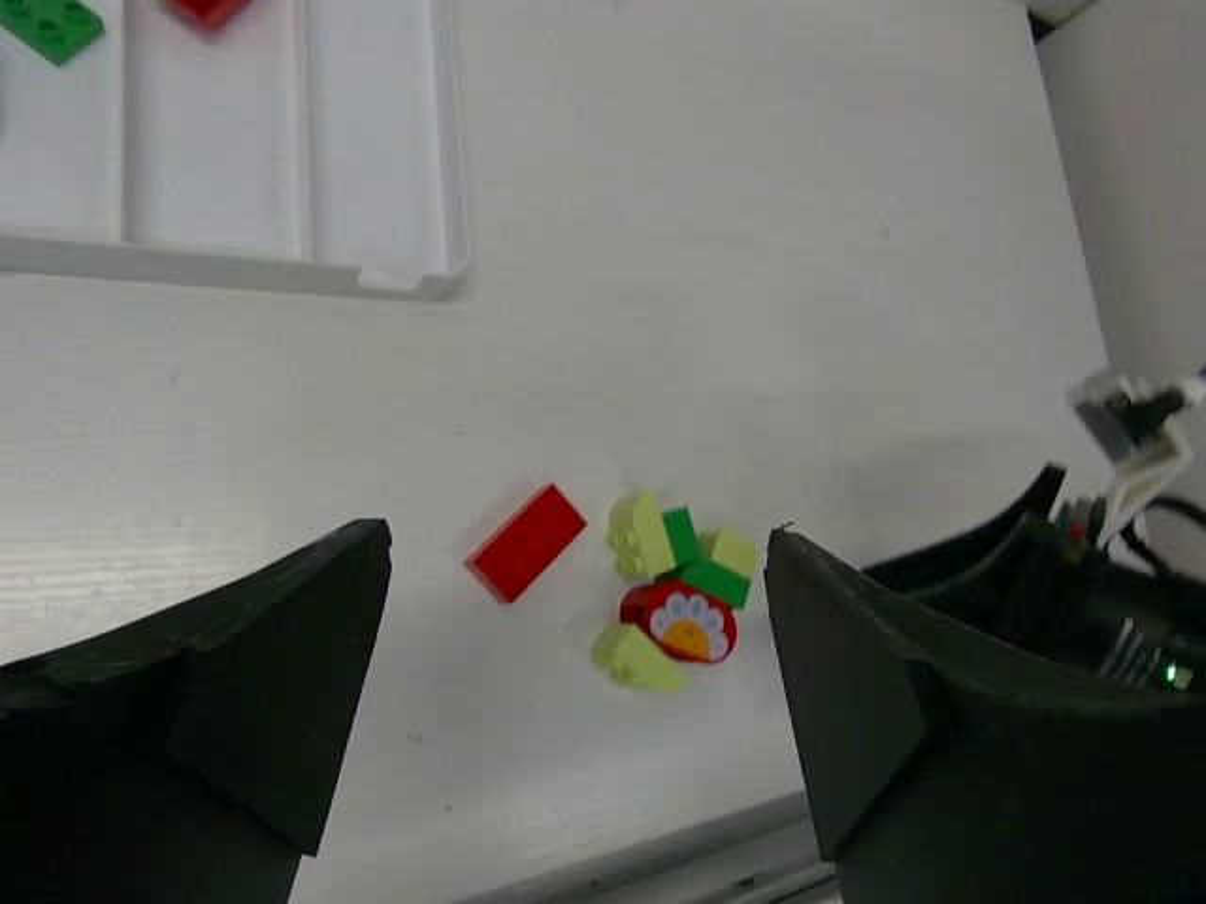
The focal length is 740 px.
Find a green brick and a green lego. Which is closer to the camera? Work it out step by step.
Green brick: pixel (684, 545), depth ~ 42.8 cm
Green lego: pixel (57, 36), depth ~ 34.5 cm
Comparison: 34.5 < 42.8
Answer: green lego
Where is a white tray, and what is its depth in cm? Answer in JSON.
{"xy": [277, 155], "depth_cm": 39.3}
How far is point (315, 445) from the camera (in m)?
0.38
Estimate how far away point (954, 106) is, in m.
0.69
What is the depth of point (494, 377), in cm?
42.9
